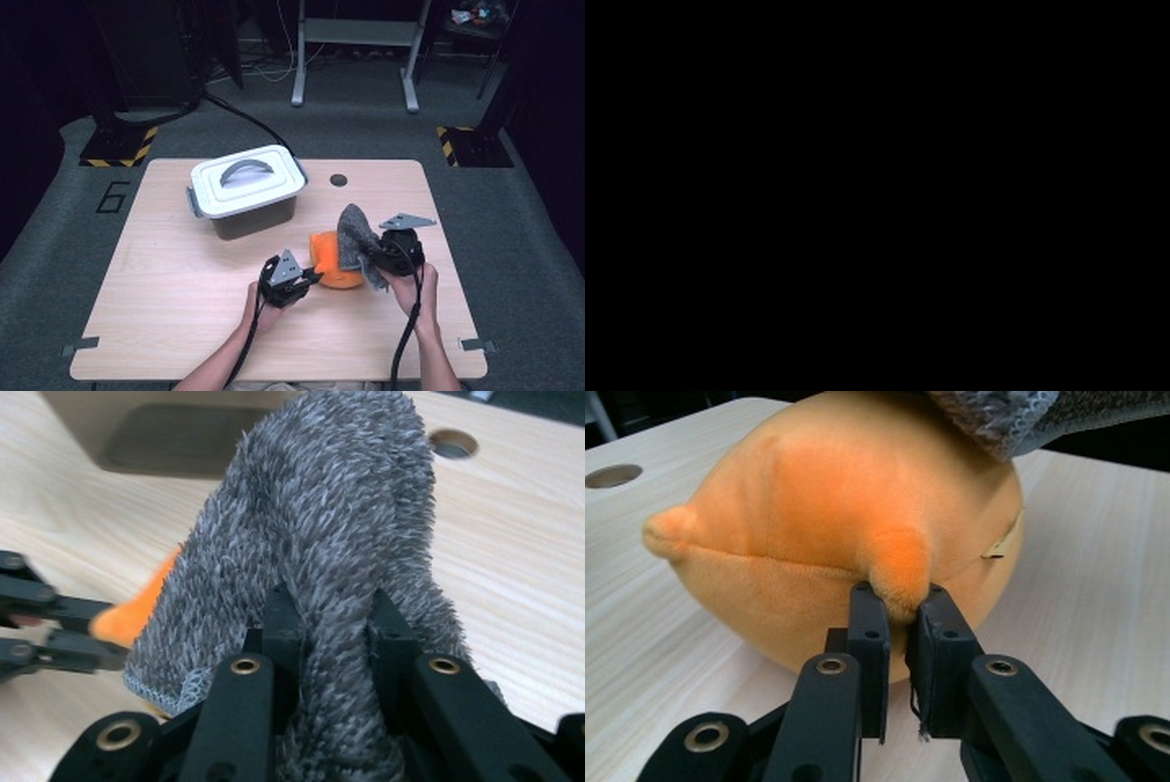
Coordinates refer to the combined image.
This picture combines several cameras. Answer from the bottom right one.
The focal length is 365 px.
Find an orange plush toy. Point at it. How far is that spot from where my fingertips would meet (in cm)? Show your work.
Where the fingertips would meet: at (895, 616), depth ≈ 11.4 cm
Orange plush toy: at (845, 518), depth ≈ 11.0 cm
Ahead = object depth - fingertip depth = 11.0 - 11.4 = -0.4 cm
Right of the fingertips ≈ -1.5 cm
Down from the fingertips ≈ -3.0 cm
Straight-line distance = √(ahead² + right² + down²) = √((-0.4)² + (-1.5)² + (-3.0)²) = 3.4 cm
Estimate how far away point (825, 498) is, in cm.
11.4
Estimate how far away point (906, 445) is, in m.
0.12
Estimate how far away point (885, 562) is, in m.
0.09
